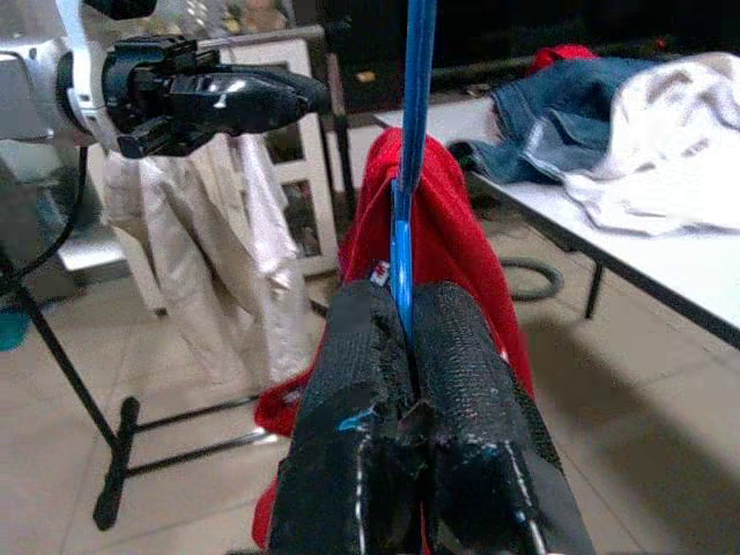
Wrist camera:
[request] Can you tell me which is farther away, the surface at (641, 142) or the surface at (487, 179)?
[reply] surface at (487, 179)
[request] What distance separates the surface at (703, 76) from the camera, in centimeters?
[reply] 50.3
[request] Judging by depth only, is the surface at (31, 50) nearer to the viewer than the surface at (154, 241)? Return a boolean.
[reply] true
